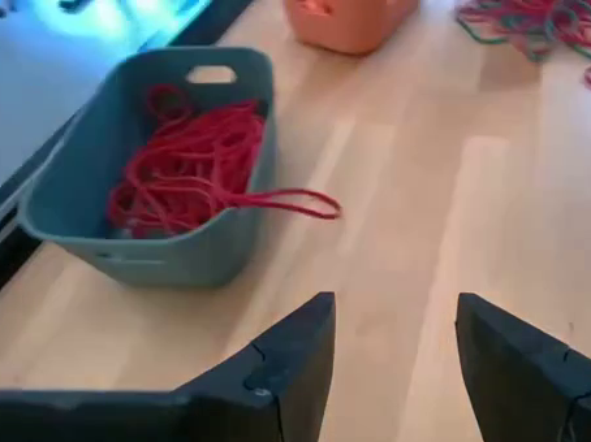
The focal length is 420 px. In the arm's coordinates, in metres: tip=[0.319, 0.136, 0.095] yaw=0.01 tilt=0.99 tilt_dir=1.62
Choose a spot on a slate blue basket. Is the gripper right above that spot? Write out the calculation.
Slate blue basket: pixel (201, 258)
Spot straight below the gripper: (396, 417)
Gap right in the picture ≈ -0.091 m
Gap up in the picture ≈ 0.064 m
Picture right, in the arm's axes = (cos(yaw), sin(yaw)) = (cos(0.01), sin(0.01)) = (1.000, 0.010)
Picture up, in the arm's axes = (-sin(yaw), cos(yaw)) = (-0.010, 1.000)
Move = gap right * picture right + gap up * picture up = -0.091 * (1.000, 0.010) + 0.064 * (-0.010, 1.000) = (-0.092, 0.063) m
Target = tip + move = (0.319, 0.136) + (-0.092, 0.063) = (0.227, 0.199) m
Length of the move = sqrt((-0.092)^2 + 0.063^2) = 0.112 m
Lined up (within 0.02 m)? 0.112 >= 0.02, so no
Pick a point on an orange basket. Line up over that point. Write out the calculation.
Orange basket: pixel (348, 26)
Spot straight below the gripper: (396, 417)
Gap right in the picture ≈ -0.024 m
Gap up in the picture ≈ 0.289 m
Picture right, in the arm's axes = (cos(yaw), sin(yaw)) = (cos(0.01), sin(0.01)) = (1.000, 0.010)
Picture up, in the arm's axes = (-sin(yaw), cos(yaw)) = (-0.010, 1.000)
Move = gap right * picture right + gap up * picture up = -0.024 * (1.000, 0.010) + 0.289 * (-0.010, 1.000) = (-0.027, 0.289) m
Target = tip + move = (0.319, 0.136) + (-0.027, 0.289) = (0.292, 0.425) m
Length of the move = sqrt((-0.027)^2 + 0.289^2) = 0.290 m
Already lined up (within 0.02 m)? 0.290 >= 0.02, so no
